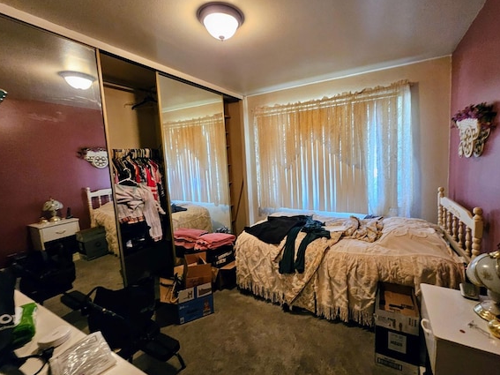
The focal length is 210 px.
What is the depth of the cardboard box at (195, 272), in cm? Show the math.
Edge pixels: (197, 252), (197, 285)
Physical span ≈ 32.4 cm
Span in pixels = 285 - 252 = 33 px
Depth = focal length × physical span / span in pixels = 210 × 32.4 / 33 = 206.2 cm
